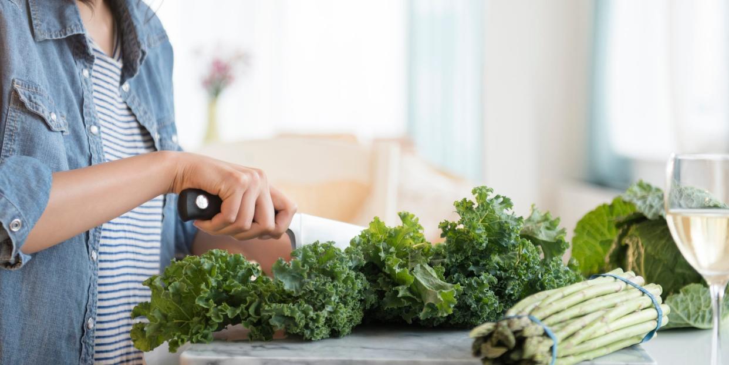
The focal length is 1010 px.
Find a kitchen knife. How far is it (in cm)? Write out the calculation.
Location: (295, 230)
Endpoints: (177, 201), (356, 234)
Apparent size = sqrt((356 - 177)^2 + (234 - 201)^2) = 182 px
True size: about 19.9 cm
Depth = focal length * true size / apparent size = 1010 * 19.9 / 182 = 110.4 cm
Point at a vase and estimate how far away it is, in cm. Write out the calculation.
Location: (211, 122)
Endpoints: (210, 143), (213, 98)
Apparent size = sqrt((213 - 210)^2 + (143 - 98)^2) = 45 px
True size: about 17.6 cm
Depth = focal length * true size / apparent size = 1010 * 17.6 / 45 = 395.0 cm
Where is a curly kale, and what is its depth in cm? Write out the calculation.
Location: (364, 281)
Endpoints: (135, 314), (565, 248)
Apparent size = sqrt((565 - 135)^2 + (314 - 248)^2) = 435 px
True size: about 43.1 cm
Depth = focal length * true size / apparent size = 1010 * 43.1 / 435 = 100.1 cm
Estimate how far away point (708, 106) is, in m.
2.61
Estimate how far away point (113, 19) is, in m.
1.41
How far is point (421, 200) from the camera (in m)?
2.88
